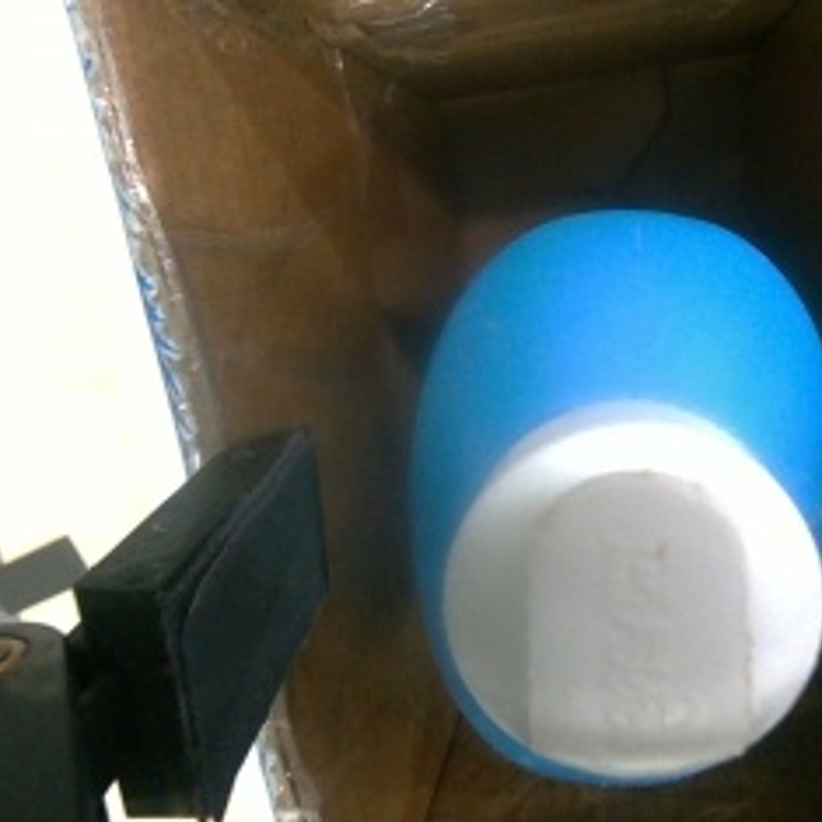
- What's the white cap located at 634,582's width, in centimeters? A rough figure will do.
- ~3 cm
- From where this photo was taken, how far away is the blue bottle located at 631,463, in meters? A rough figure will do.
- ~0.06 m
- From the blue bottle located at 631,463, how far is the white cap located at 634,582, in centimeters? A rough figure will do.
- ~1 cm
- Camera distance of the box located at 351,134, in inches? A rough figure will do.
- ~6 in
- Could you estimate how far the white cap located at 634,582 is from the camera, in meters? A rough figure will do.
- ~0.06 m
